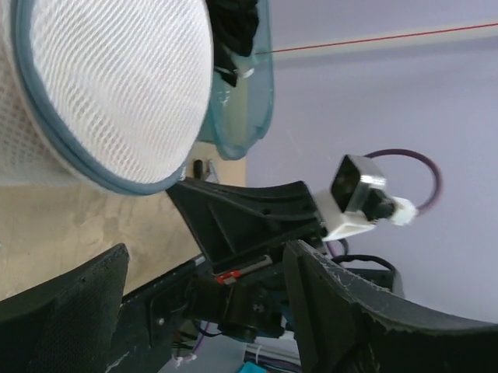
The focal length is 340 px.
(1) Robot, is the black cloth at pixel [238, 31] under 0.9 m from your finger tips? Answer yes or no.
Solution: Yes
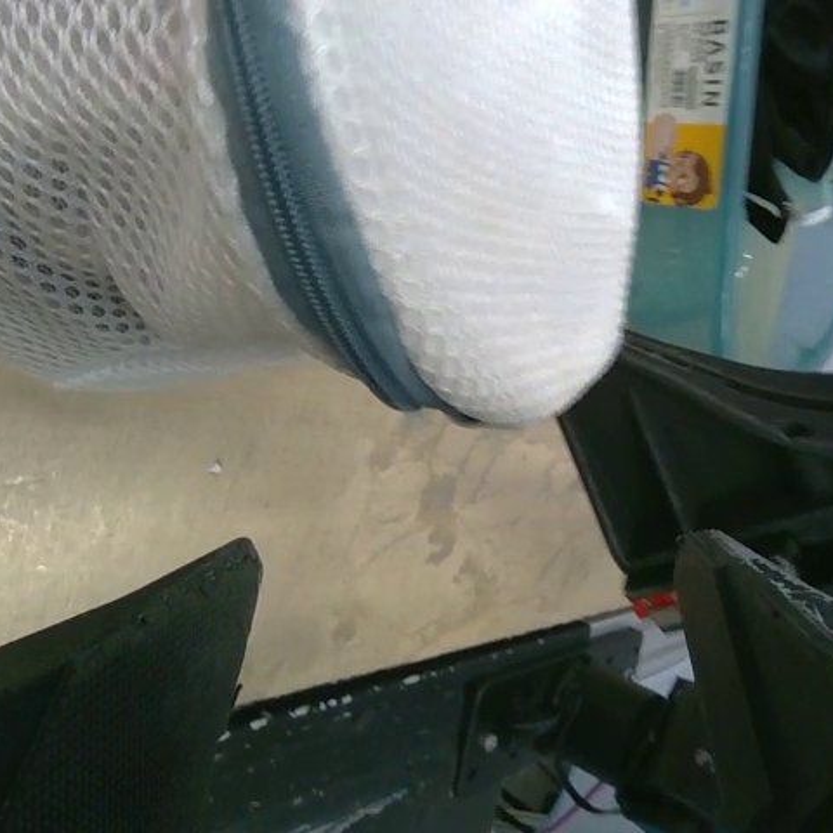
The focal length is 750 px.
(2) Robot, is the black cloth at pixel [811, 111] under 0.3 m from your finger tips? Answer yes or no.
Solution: No
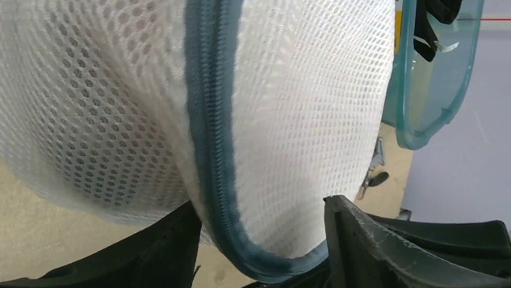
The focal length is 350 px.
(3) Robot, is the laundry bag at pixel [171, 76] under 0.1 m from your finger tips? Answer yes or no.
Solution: Yes
